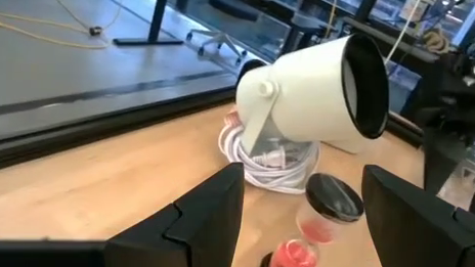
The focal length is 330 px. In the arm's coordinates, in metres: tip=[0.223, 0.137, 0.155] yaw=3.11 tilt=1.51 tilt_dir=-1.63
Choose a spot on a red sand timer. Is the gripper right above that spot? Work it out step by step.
Red sand timer: at (299, 240)
Spot straight below the gripper: below the image
Gap right in the image ≈ 0.066 m
Gap up in the image ≈ 0.118 m
Image right, in the arm's axes = (cos(yaw), sin(yaw)) = (cos(3.11), sin(3.11)) = (-1.000, 0.032)
Image up, in the arm's axes = (-sin(yaw), cos(yaw)) = (-0.032, -1.000)
Move = gap right * image right + gap up * image up = 0.066 * (-1.000, 0.032) + 0.118 * (-0.032, -1.000) = (-0.070, -0.116) m
Target = tip + move = (0.223, 0.137) + (-0.070, -0.116) = (0.153, 0.021) m
Length of the move = sqrt((-0.070)^2 + (-0.116)^2) = 0.135 m
Lined up (within 0.02 m)? 0.135 >= 0.02, so no
